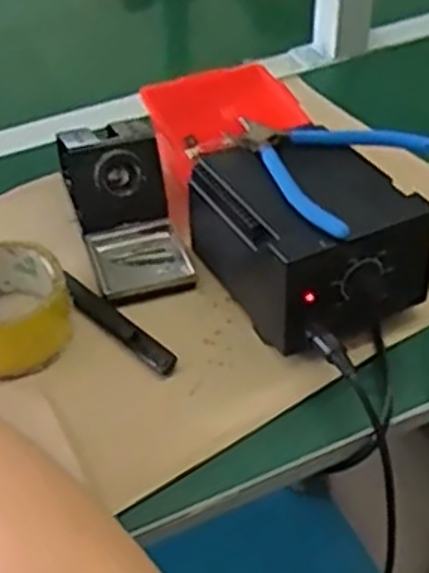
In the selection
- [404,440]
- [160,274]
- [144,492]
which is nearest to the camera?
[144,492]

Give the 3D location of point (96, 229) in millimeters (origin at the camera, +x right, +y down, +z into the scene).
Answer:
(-91, -44, 674)

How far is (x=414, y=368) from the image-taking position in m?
0.58

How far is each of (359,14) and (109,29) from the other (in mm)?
527

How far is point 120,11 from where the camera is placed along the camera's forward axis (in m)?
1.28

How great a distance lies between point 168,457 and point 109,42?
3.049 feet

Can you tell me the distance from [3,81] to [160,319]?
722mm

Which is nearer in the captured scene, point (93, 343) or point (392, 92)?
point (93, 343)

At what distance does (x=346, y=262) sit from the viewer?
1.823ft

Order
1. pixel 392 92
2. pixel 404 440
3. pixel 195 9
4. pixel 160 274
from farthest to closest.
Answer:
pixel 195 9
pixel 404 440
pixel 392 92
pixel 160 274

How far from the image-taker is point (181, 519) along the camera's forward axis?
51.1cm

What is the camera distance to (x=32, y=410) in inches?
22.61

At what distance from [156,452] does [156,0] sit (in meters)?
0.92

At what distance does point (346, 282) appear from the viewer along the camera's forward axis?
56.8 centimetres

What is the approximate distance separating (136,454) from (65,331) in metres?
0.11

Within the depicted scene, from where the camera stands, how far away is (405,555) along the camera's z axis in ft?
3.84

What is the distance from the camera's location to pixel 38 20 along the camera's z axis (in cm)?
120.3

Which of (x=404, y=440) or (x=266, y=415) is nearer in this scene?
(x=266, y=415)

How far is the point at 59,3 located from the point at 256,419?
83.8 centimetres

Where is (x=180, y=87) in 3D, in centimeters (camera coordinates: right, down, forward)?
(-2.9, -16.9, 74.8)

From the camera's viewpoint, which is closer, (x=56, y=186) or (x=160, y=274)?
(x=160, y=274)

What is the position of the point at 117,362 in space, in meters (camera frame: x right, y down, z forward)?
(-0.067, 0.052, 0.603)

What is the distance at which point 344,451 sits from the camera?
1.793ft
